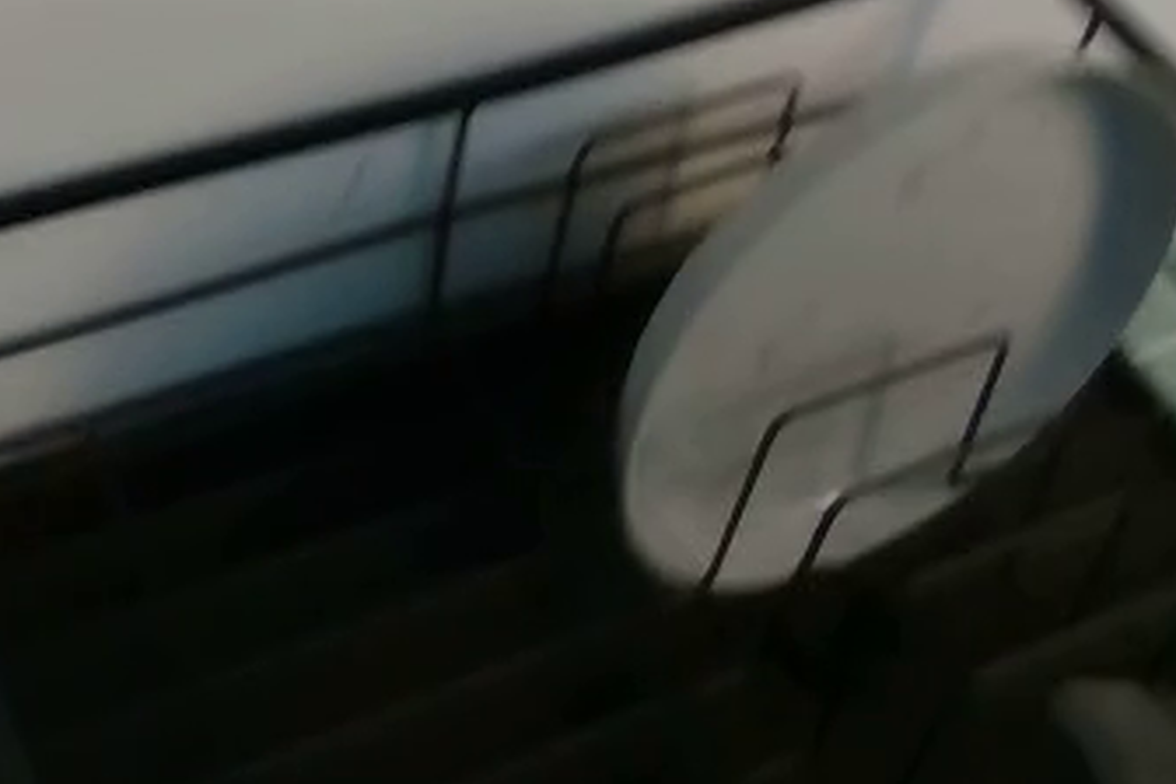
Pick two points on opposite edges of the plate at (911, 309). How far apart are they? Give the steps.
Physical size: about 18.5 cm
Edge pixels: (625, 527), (1161, 98)
Size in pixels = sqrt((1161 - 625)^2 + (527 - 98)^2) = 687 px
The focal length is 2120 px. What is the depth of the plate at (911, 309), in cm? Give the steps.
Distance = focal length * physical size / size in pixels = 2120 * 18.5 / 687 = 57.1 cm
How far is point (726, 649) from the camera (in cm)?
64.8
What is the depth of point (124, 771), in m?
0.601
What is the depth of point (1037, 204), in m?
0.591
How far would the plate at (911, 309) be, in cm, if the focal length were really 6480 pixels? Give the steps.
Distance = focal length * physical size / size in pixels = 6480 * 18.5 / 687 = 174.5 cm
